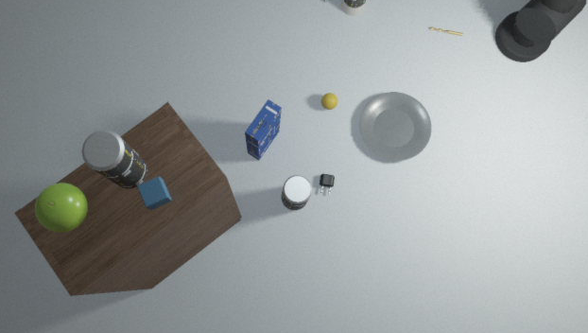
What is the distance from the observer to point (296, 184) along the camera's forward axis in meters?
1.136

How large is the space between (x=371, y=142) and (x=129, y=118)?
62.1 cm

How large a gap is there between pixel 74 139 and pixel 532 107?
117.9cm

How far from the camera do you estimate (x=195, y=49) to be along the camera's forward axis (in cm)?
132.4

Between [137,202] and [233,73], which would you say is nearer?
[137,202]

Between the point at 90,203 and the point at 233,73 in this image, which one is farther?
the point at 233,73

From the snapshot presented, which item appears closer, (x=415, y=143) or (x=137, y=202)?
(x=137, y=202)

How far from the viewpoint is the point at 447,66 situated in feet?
4.436

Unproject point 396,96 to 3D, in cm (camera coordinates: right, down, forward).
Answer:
(26.0, -18.0, 130.7)

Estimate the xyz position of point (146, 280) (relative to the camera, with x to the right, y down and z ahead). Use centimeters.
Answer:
(-30.5, 23.5, 101.6)

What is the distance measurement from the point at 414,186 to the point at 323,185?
227 mm

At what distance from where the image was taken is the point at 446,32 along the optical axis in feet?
4.487

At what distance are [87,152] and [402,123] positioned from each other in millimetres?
883

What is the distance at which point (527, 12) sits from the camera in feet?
3.992

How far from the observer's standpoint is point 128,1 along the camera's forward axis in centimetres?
134.4

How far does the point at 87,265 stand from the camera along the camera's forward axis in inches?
27.79

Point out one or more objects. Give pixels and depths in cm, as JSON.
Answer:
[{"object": "ball", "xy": [329, 101], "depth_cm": 126.9}, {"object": "cube", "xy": [154, 193], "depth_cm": 70.0}]

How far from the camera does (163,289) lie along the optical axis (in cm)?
118.5
